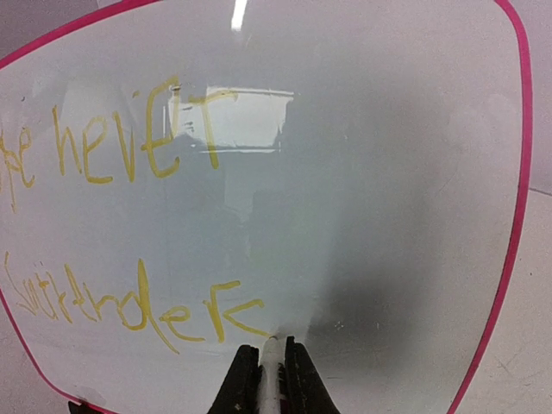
**Could you estimate how far the white marker near (x=272, y=366) is from the camera, in m?**
0.081

**I'd like the distance from the camera to the point at (x=226, y=73). (in m)**
0.110

**What's nearer the camera in this picture, the point at (x=135, y=369) or the point at (x=372, y=360)?**
point at (x=372, y=360)

**What's the camera depth reading for the point at (x=288, y=166), in m?**
0.118

**Find the depth of the point at (x=216, y=324). (in m)**
0.145

**Which of these is closer to the viewer: the point at (x=296, y=393) or the point at (x=123, y=159)?**
point at (x=296, y=393)

**Estimate how far the point at (x=135, y=369) lies from the white marker near (x=272, y=366) in the physical scene. (in m)**
0.144

